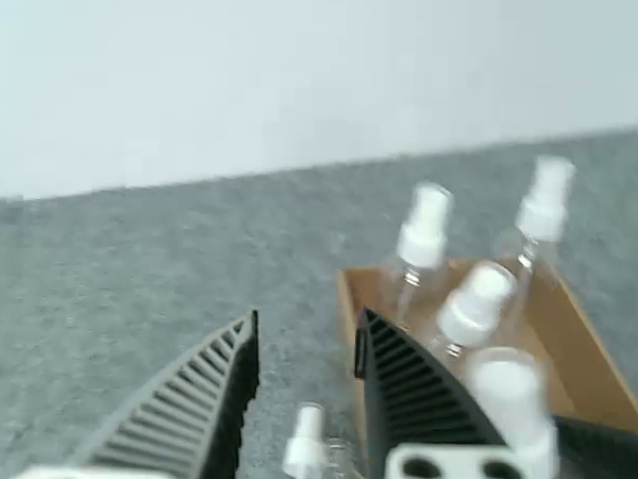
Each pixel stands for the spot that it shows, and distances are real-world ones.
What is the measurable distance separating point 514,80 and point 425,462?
53.3 centimetres

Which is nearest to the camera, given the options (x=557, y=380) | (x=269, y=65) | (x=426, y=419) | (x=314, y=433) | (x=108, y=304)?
(x=426, y=419)

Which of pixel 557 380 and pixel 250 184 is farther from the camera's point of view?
pixel 250 184

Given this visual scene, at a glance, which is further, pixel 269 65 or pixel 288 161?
pixel 288 161

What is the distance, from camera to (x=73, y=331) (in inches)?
15.12

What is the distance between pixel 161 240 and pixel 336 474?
0.27 metres

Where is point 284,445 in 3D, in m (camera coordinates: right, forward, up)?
(-0.023, 0.319, -0.137)

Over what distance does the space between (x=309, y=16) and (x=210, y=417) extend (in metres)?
0.42

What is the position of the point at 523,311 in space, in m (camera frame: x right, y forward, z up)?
(0.169, 0.399, -0.059)

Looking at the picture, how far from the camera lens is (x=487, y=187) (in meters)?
0.52

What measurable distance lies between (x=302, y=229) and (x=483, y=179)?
214mm

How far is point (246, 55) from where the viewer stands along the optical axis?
45.1 centimetres

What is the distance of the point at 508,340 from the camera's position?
38.2 centimetres

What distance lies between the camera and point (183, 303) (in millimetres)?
404

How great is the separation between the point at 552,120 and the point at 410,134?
0.572ft

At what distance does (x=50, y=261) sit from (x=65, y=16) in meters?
0.21

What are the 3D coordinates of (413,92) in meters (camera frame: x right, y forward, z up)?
(0.100, 0.512, 0.156)

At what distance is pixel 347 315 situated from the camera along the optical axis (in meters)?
0.33

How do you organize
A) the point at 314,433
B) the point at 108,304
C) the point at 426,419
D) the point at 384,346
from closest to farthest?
1. the point at 426,419
2. the point at 384,346
3. the point at 314,433
4. the point at 108,304

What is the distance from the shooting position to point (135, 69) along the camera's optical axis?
439mm

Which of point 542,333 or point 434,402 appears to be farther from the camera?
point 542,333

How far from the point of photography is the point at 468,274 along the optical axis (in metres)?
0.37

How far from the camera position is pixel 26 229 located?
0.47 m
